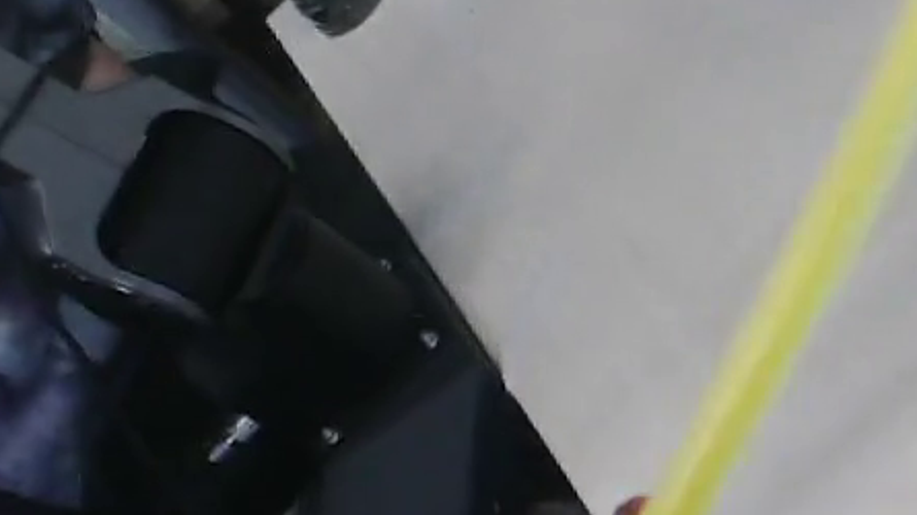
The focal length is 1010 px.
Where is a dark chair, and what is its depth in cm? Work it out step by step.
Pixel: (223, 287)
Endpoints: (136, 160), (362, 397)
Size in the image = √((362 - 136)² + (397 - 160)²) = 327 px
Physical size ≈ 15.8 cm
Depth = focal length · physical size / size in the image = 1010 · 15.8 / 327 = 48.8 cm
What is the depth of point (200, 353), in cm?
47.5
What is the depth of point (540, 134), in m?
0.61
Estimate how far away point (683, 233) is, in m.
0.51
